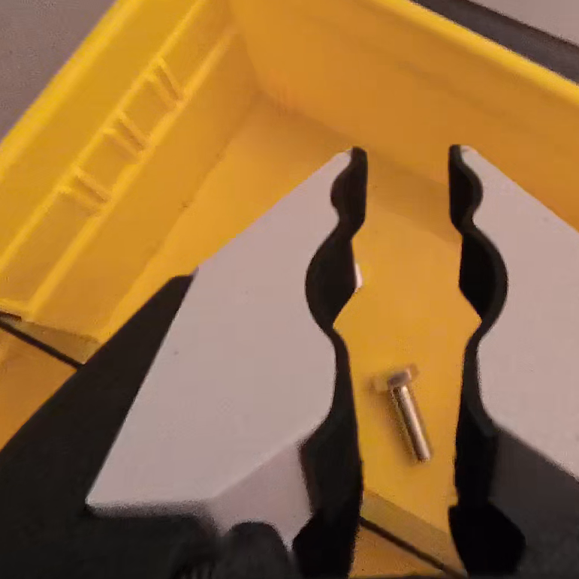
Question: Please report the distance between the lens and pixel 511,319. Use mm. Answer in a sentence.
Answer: The photo places pixel 511,319 at a depth of 82 millimeters.

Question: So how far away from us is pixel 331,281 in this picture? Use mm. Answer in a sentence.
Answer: In this image, the depth of pixel 331,281 is roughly 104 millimeters.

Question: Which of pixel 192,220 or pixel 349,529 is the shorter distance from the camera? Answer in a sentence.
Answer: Comparing pixel 192,220 and pixel 349,529, the smaller distance from the camera belongs to pixel 349,529.

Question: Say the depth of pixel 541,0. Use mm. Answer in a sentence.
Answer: The camera depth at pixel 541,0 is 283 millimeters.

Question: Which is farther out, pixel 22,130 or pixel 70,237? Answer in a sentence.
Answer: Of pixel 22,130 and pixel 70,237, the camera is farther from pixel 70,237.

